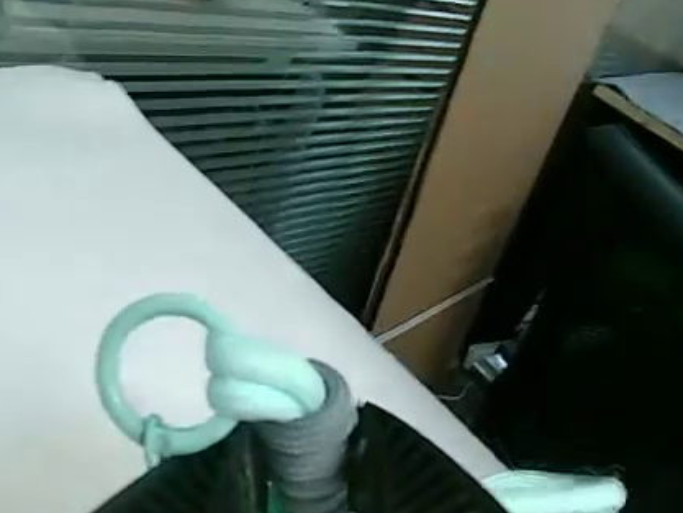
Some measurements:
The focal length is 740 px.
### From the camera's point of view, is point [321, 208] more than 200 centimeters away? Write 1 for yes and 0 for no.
0

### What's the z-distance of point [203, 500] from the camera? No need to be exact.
10 centimeters

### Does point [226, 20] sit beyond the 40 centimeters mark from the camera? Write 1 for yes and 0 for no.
1

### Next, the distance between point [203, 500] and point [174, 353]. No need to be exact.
38 centimeters

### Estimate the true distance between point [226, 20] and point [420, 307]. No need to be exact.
71 centimeters

